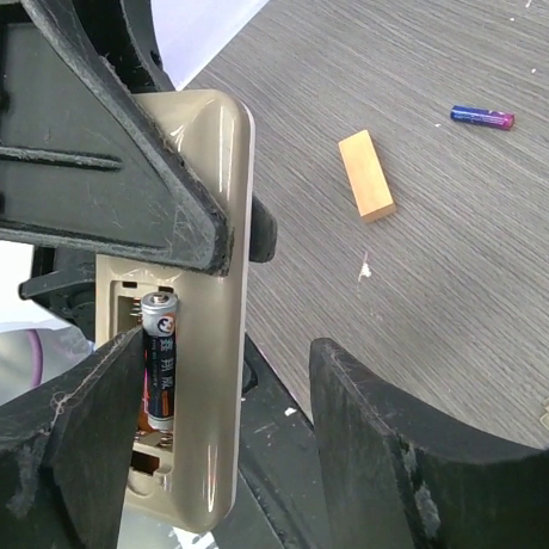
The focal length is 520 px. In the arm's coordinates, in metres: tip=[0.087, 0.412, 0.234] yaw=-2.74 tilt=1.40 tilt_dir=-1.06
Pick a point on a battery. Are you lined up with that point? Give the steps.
Battery: pixel (160, 303)
Going straight down, the gripper lands at: (411, 459)
Gap right in the picture: about -0.011 m
Gap up in the picture: about 0.009 m
Picture right, in the arm's axes = (cos(yaw), sin(yaw)) = (cos(-2.74), sin(-2.74)) = (-0.920, -0.391)
Picture up, in the arm's axes = (-sin(yaw), cos(yaw)) = (0.391, -0.920)
Move = gap right * picture right + gap up * picture up = -0.011 * (-0.920, -0.391) + 0.009 * (0.391, -0.920) = (0.014, -0.004) m
Target = tip + move = (0.087, 0.412) + (0.014, -0.004) = (0.101, 0.408) m
Distance to move = sqrt(0.014^2 + (-0.004)^2) = 0.015 m
Lined up (within 0.02 m)? 0.015 < 0.02, so yes
